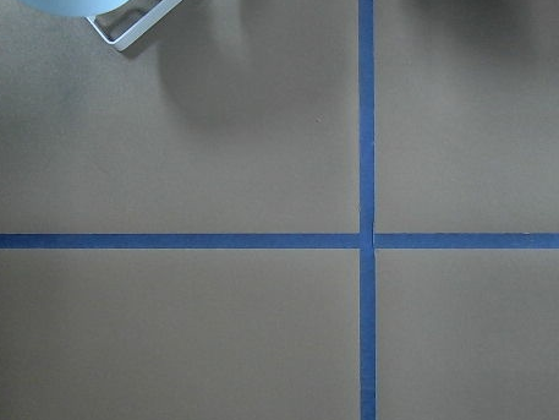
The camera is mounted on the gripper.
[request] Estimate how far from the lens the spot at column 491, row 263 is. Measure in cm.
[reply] 35.2 centimeters
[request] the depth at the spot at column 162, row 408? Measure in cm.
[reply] 36.9 centimeters
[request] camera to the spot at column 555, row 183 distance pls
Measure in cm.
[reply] 35.0 centimeters
